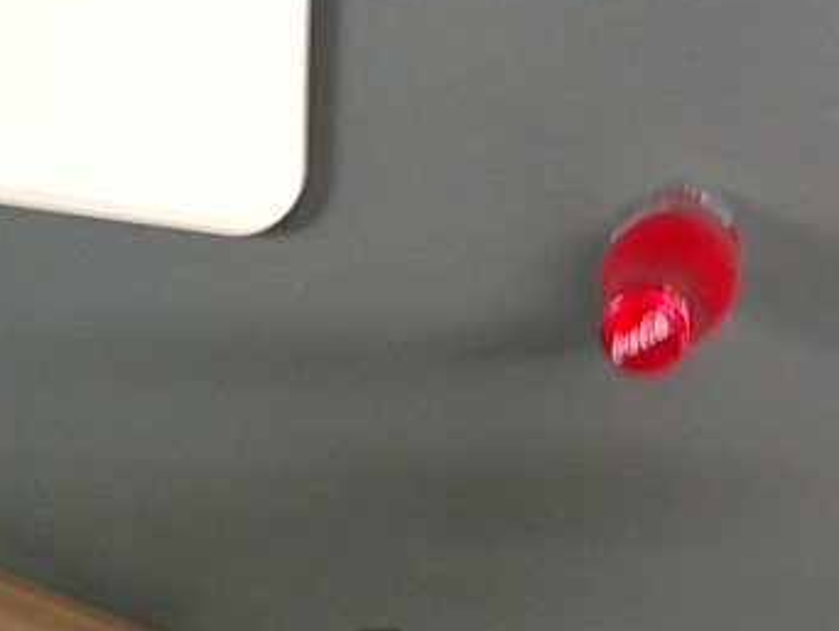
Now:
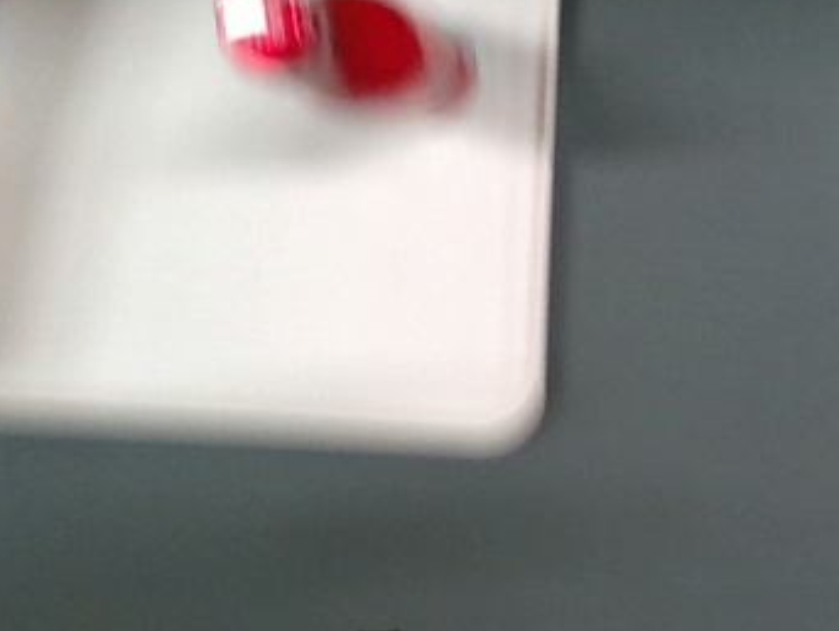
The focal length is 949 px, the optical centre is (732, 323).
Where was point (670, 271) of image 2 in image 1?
[447, 77]
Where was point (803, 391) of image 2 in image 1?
[593, 225]
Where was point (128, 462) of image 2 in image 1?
out of view
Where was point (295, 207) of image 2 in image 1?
out of view
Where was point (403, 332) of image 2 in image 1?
[154, 129]
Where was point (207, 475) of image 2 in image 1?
out of view
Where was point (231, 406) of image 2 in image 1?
out of view
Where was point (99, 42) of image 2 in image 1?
out of view
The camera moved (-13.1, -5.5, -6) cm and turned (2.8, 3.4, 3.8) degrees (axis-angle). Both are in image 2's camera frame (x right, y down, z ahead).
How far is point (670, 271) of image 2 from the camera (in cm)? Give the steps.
Match in image 1: (447, 77)
Lens distortion: small
Without the rotation = (447, 77) rotated by (-2.8, -3.4, -3.8) degrees = (374, 143)
Parallax in x = 374 - 670 = -296 px
Pixels from centre = 374 - 732 = -358 px
Depth = (focal length × move right - pixels from centre × move ahead) / parallax = (949 × (-13.1) - (-358) × (-6)) / (-296) = (-12431.9 - 2148) / (-296) = -14579.9 / (-296) = 49.3 cm
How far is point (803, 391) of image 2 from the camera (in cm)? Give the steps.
Match in image 1: (593, 225)
Lens distortion: small
Without the rotation = (593, 225) rotated by (-2.8, -3.4, -3.8) degrees = (531, 282)
Parallax in x = 531 - 803 = -272 px
Pixels from centre = 531 - 732 = -201 px
Depth = (focal length × move right - pixels from centre × move ahead) / parallax = (949 × (-13.1) - (-201) × (-6)) / (-272) = (-12431.9 - 1206) / (-272) = -13637.9 / (-272) = 50.1 cm
